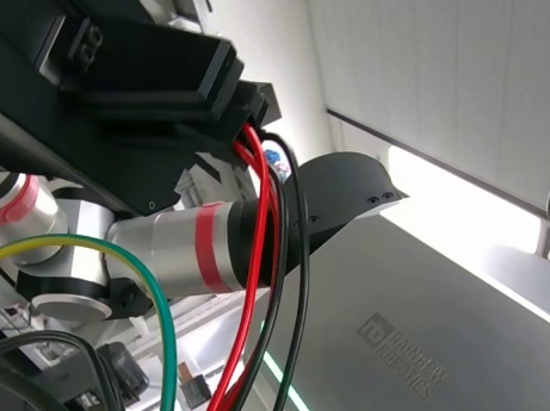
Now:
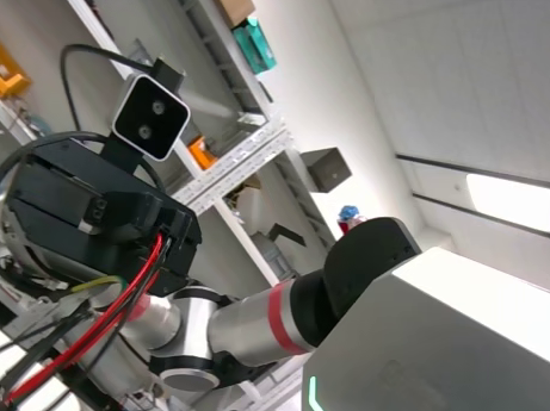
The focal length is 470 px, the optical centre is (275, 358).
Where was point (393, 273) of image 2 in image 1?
[380, 213]
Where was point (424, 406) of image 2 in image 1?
[413, 376]
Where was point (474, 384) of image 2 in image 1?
[485, 358]
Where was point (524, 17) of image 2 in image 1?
out of view
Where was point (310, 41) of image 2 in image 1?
out of view
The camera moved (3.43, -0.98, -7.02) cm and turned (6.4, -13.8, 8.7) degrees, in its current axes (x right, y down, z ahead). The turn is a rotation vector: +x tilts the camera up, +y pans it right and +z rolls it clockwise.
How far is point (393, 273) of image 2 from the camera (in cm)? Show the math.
Same point in image 1: (380, 213)
Lens distortion: small
Corrected for the turn = (380, 213) rotated by (-6.4, 13.8, -8.7) degrees = (481, 236)
Disparity in x = 481 - 393 = 88 px
Pixels from centre = 481 - 275 = 206 px
Depth = (focal length * move right - pixels from centre * move ahead) / disparity = (470 * 3.43 - 206 * (-7.02)) / 88 = (1612.1 - (-1446.12)) / 88 = 3058.22 / 88 = 34.8 cm
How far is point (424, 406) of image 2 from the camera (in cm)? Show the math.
Same point in image 1: (413, 376)
Lens distortion: small
Corrected for the turn = (413, 376) rotated by (-6.4, 13.8, -8.7) degrees = (555, 401)
Disparity in x = 555 - 424 = 131 px
Pixels from centre = 555 - 275 = 280 px
Depth = (focal length * move right - pixels from centre * move ahead) / disparity = (470 * 3.43 - 280 * (-7.02)) / 131 = (1612.1 - (-1965.6)) / 131 = 3577.7 / 131 = 27.3 cm
